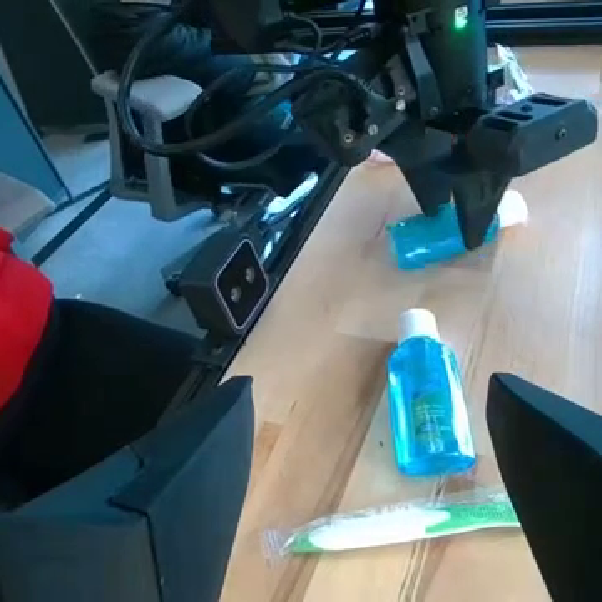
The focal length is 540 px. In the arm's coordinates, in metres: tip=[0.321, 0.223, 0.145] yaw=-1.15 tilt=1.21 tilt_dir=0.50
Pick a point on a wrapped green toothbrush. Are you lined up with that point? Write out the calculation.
Wrapped green toothbrush: pixel (393, 527)
Spot straight below the gripper: below the picture
Error right in the picture ≈ -0.012 m
Error up in the picture ≈ 0.039 m
Picture right, in the arm's axes = (cos(yaw), sin(yaw)) = (cos(-1.15), sin(-1.15)) = (0.408, -0.913)
Picture up, in the arm's axes = (-sin(yaw), cos(yaw)) = (0.913, 0.408)
Move = error right × picture right + error up × picture up = -0.012 × (0.408, -0.913) + 0.039 × (0.913, 0.408) = (0.031, 0.027) m
New position = tip + move = (0.321, 0.223) + (0.031, 0.027) = (0.352, 0.250) m
Length of the move = √(0.031² + 0.027²) = 0.041 m
Lined up (within 0.02 m)? 0.041 ≥ 0.02, so no
